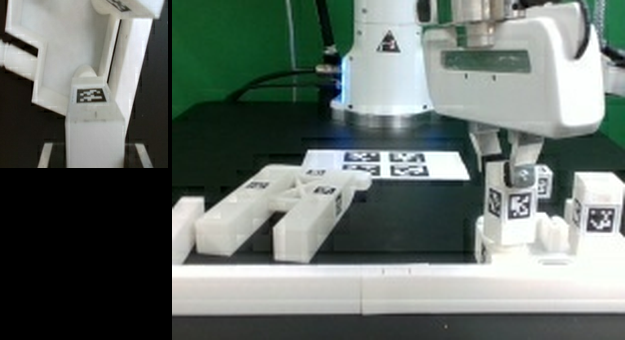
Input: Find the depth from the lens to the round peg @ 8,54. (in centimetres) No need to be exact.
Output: The round peg @ 8,54 sits about 13 centimetres away.
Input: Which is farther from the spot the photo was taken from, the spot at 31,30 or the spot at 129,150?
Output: The spot at 31,30, by depth.
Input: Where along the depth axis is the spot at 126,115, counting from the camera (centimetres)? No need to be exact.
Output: 14 centimetres from the camera.
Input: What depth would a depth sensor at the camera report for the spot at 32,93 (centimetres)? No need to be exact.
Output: The camera is 16 centimetres from the spot at 32,93.
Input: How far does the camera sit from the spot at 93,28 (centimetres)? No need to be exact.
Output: 15 centimetres or so.
